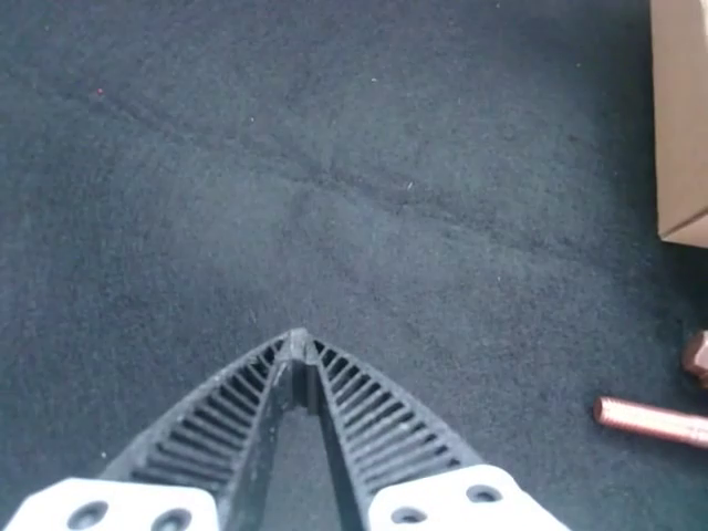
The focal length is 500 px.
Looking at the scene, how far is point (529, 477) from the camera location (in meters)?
0.163

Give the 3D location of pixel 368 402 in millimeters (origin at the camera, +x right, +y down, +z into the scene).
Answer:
(5, 27, 95)

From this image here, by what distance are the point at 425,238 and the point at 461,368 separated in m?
0.053

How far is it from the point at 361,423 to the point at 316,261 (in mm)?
109

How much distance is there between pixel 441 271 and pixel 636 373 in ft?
0.250

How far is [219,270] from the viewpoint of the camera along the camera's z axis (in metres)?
0.191

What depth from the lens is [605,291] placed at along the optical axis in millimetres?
193

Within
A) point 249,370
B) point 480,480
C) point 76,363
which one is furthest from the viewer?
point 76,363

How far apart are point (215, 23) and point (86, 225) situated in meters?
0.118

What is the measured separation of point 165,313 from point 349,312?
0.220ft

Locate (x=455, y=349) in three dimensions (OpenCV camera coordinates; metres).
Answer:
(0.040, 0.033, 0.181)

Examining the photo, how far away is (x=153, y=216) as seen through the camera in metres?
0.200

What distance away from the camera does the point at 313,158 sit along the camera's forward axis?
215mm

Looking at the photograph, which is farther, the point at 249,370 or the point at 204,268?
the point at 204,268

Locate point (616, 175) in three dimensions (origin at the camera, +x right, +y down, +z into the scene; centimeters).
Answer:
(11.7, -3.5, 21.6)

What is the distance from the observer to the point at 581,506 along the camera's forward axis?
15.9cm

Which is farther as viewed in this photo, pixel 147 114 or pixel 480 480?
pixel 147 114

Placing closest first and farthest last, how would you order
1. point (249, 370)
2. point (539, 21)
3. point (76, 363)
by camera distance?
point (249, 370) < point (76, 363) < point (539, 21)

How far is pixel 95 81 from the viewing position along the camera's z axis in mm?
228

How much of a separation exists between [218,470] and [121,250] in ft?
0.444

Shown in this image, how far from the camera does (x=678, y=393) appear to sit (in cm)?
17.7

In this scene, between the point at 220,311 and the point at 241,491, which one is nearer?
the point at 241,491

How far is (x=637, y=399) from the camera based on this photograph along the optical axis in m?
0.176
